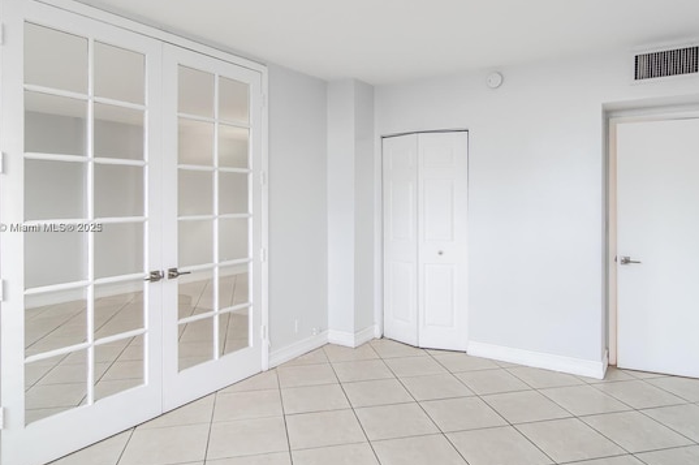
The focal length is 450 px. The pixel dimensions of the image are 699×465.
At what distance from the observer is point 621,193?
3770 mm

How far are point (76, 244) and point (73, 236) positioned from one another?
0.05m

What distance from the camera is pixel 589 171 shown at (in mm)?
3629

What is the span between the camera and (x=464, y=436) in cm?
275

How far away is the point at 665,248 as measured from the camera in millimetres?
3637

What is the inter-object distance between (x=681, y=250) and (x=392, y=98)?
9.43ft

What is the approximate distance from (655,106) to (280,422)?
3.79 m

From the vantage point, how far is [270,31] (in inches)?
124

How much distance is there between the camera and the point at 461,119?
4207mm

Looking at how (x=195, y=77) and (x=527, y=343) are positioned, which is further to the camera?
(x=527, y=343)

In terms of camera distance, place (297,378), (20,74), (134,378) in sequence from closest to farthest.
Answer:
(20,74) → (134,378) → (297,378)

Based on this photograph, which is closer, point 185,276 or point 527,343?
point 185,276

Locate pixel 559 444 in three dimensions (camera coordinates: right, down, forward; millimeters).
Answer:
(1236, 1251, 2652)

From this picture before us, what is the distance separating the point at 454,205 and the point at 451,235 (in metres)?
0.29

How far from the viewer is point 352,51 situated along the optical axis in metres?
3.56

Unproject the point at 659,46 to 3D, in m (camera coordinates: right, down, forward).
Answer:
(2.29, -1.38, 3.29)

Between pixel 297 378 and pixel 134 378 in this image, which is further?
pixel 297 378

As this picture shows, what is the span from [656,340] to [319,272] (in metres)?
2.97

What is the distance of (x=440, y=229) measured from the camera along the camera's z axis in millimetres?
4379

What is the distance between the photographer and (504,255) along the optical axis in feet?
13.2

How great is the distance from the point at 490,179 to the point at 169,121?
2.72 m

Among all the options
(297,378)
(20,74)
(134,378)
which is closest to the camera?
(20,74)

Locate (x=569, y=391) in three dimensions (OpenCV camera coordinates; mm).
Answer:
(1673, 1207, 3415)
